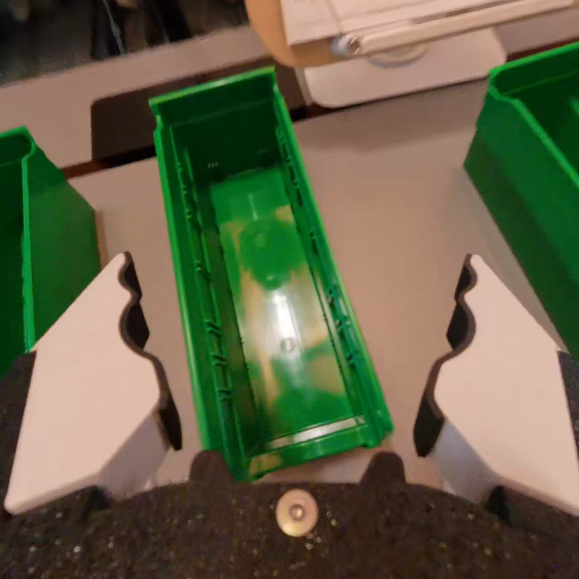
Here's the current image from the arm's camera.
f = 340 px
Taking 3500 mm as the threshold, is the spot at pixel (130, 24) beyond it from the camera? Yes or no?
No
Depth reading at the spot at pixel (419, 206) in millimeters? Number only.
331
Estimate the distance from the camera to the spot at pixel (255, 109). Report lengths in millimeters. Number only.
299
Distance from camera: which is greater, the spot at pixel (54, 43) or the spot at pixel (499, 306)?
spot at pixel (54, 43)
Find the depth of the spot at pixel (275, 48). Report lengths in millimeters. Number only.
275
